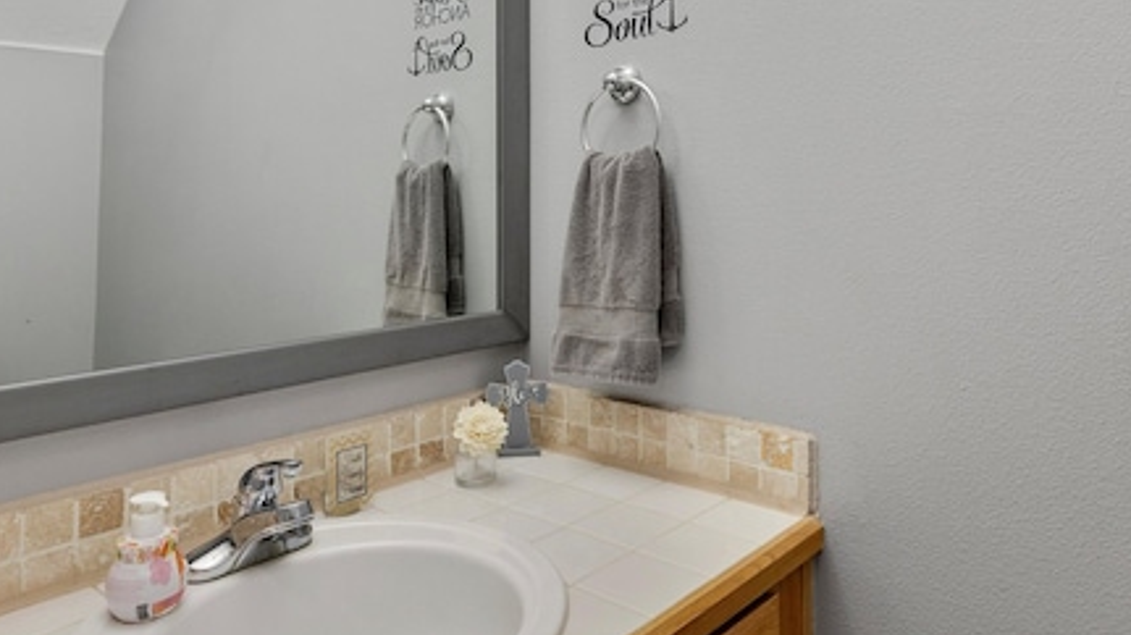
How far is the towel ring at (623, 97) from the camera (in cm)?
128.7
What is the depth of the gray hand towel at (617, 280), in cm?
122.8
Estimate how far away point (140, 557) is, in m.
0.85
